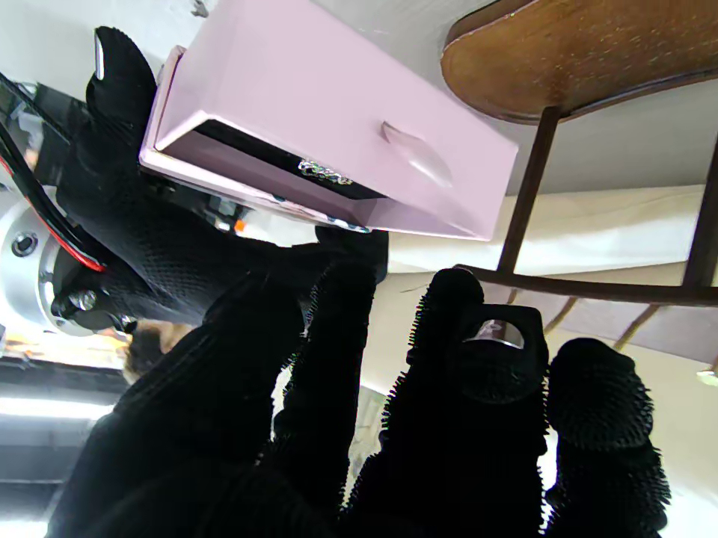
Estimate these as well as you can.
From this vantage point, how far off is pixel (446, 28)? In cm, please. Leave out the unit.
31.2
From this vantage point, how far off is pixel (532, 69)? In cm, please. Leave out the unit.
31.4
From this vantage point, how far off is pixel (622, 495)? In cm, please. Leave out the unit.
7.7
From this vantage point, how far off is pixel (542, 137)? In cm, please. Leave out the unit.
33.4
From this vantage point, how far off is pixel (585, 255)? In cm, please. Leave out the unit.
45.7
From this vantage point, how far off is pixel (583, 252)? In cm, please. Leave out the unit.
45.9
